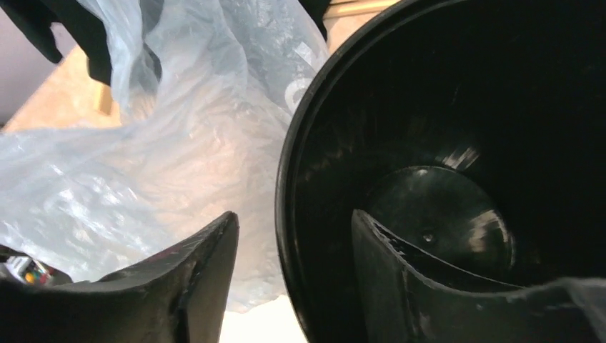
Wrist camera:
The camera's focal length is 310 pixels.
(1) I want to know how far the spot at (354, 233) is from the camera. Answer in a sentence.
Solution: It's 14.0 cm away.
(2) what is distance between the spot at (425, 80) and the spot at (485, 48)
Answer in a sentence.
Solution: My estimate is 3.9 cm.
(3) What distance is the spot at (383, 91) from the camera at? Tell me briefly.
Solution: Roughly 20.2 cm from the viewpoint.
